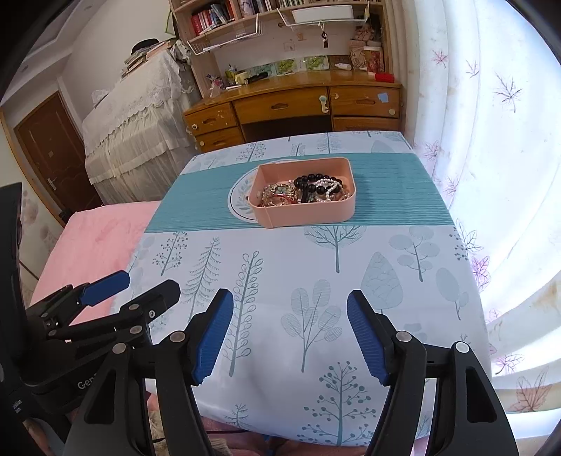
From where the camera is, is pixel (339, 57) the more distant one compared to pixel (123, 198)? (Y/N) N.
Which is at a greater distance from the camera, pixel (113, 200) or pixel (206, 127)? pixel (113, 200)
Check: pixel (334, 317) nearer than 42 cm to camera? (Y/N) Y.
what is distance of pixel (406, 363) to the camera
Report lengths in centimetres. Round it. I'd estimate 6 cm.
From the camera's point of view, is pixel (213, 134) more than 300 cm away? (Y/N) N.
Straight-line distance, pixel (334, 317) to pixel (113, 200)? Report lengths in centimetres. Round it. Roughly 318 cm in a straight line.
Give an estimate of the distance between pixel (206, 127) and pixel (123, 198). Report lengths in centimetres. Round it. The distance is about 165 cm.
